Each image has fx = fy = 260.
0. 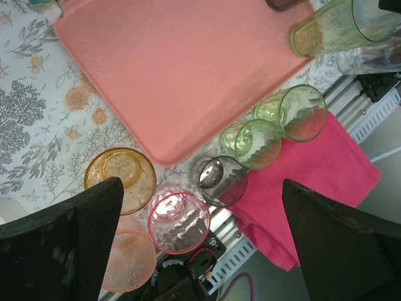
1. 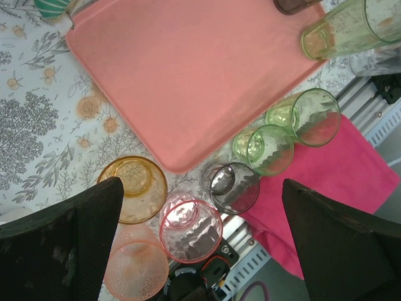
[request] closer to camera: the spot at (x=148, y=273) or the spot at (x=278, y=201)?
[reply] the spot at (x=148, y=273)
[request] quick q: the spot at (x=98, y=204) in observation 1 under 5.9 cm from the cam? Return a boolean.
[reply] false
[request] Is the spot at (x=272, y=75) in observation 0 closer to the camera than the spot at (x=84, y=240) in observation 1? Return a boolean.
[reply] false
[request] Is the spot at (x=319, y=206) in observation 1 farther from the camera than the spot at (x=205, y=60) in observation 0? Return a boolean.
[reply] false
